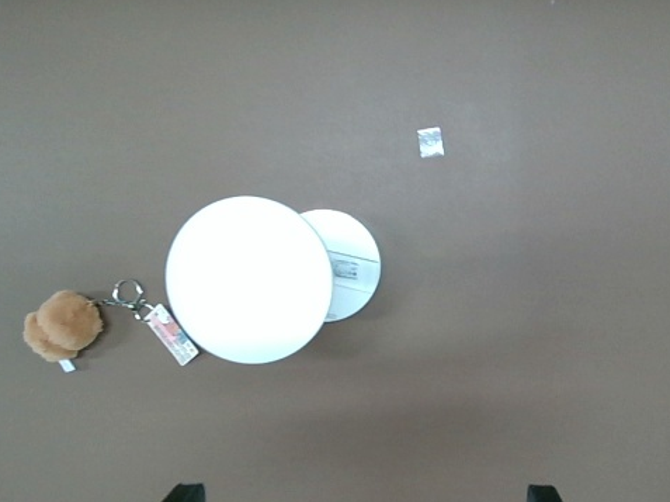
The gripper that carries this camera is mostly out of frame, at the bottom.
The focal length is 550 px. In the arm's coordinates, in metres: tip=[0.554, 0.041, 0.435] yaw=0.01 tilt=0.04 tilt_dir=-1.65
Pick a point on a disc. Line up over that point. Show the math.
Disc: at (250, 279)
Going straight down, the gripper lands at: (394, 295)
Offset right in the image ~ -0.096 m
Offset up in the image ~ 0.045 m
Image right, in the arm's axes = (cos(yaw), sin(yaw)) = (cos(0.01), sin(0.01)) = (1.000, 0.010)
Image up, in the arm's axes = (-sin(yaw), cos(yaw)) = (-0.010, 1.000)
Move = offset right * image right + offset up * image up = -0.096 * (1.000, 0.010) + 0.045 * (-0.010, 1.000) = (-0.096, 0.044) m
New position = tip + move = (0.554, 0.041) + (-0.096, 0.044) = (0.458, 0.085) m
Length of the move = sqrt((-0.096)**2 + 0.044**2) = 0.106 m
Already lined up (within 0.02 m)? 0.106 >= 0.02, so no
